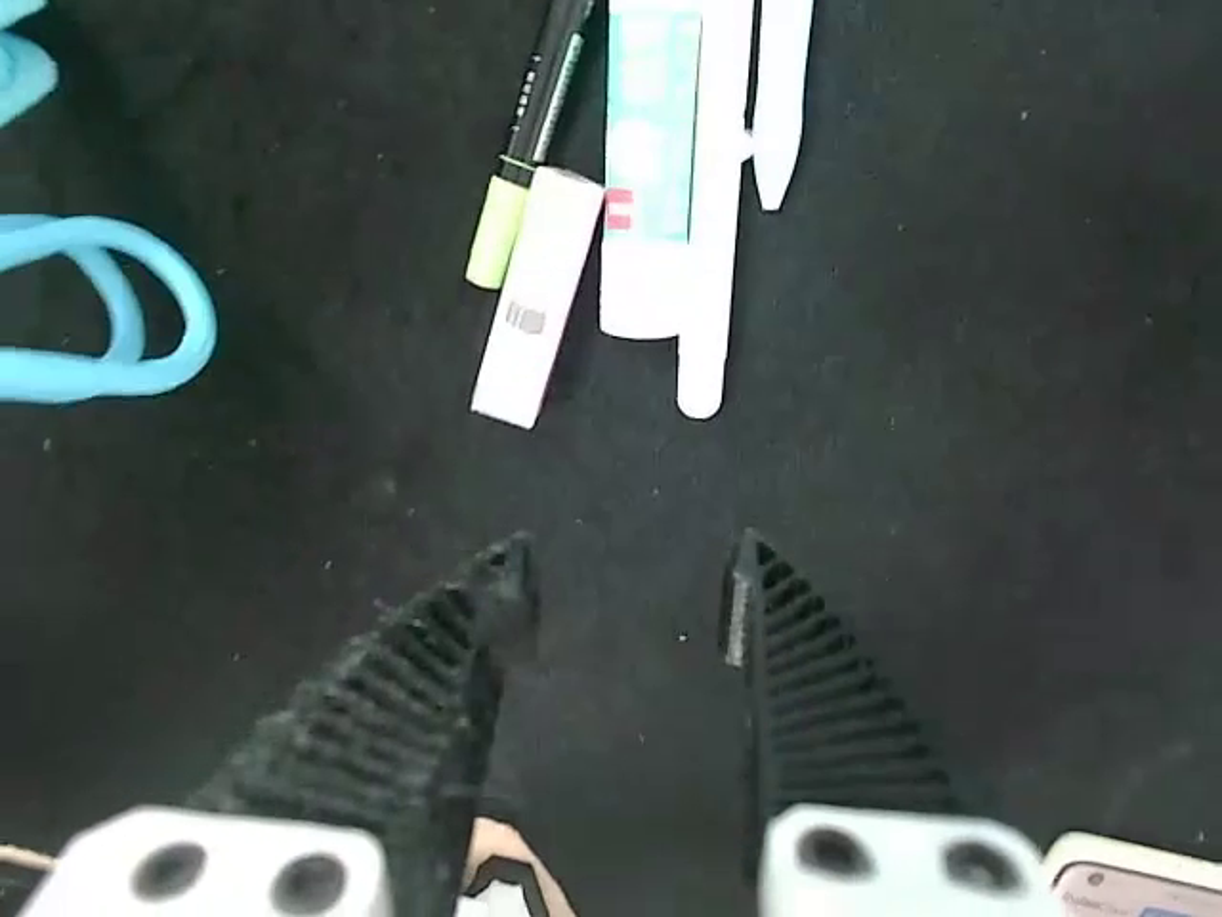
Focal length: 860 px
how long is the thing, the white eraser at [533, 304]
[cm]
It's 6.3 cm long.
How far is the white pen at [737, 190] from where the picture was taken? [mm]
Approximately 211 mm.
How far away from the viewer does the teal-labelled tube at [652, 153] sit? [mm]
Maybe 202 mm.
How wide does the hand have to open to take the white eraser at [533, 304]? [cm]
About 1.7 cm, judging by the image.
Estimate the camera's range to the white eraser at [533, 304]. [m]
0.210 m, roughly.
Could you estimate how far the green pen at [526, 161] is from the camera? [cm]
Approximately 20.7 cm.
